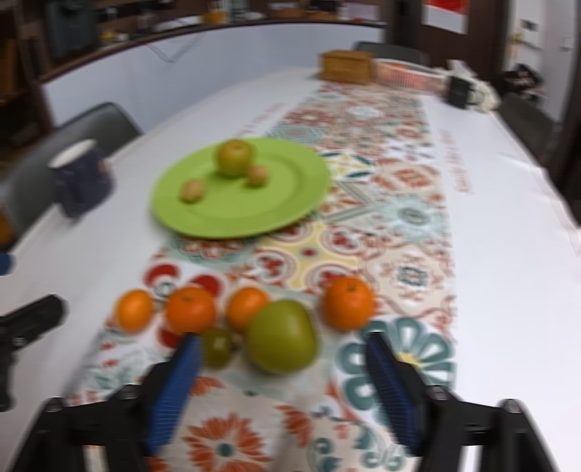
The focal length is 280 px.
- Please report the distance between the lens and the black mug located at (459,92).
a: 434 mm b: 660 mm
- b: 660 mm
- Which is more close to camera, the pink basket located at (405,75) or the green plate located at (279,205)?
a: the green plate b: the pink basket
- a: the green plate
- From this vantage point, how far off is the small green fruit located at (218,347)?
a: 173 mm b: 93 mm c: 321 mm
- a: 173 mm
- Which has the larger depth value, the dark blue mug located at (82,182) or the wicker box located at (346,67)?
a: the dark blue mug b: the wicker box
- b: the wicker box
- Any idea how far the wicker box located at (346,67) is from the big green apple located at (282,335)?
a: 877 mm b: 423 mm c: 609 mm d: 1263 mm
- a: 877 mm
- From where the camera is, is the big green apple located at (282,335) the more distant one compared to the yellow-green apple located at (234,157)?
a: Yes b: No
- b: No
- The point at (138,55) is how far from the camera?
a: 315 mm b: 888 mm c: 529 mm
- b: 888 mm
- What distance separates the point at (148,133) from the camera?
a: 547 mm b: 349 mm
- a: 547 mm
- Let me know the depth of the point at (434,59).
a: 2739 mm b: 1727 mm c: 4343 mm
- b: 1727 mm
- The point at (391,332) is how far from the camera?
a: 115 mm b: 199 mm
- b: 199 mm
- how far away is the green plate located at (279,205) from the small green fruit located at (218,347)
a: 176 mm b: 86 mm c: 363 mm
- a: 176 mm
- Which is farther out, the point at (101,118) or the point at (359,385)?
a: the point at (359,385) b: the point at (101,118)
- b: the point at (101,118)
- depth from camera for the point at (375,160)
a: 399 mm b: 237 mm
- a: 399 mm
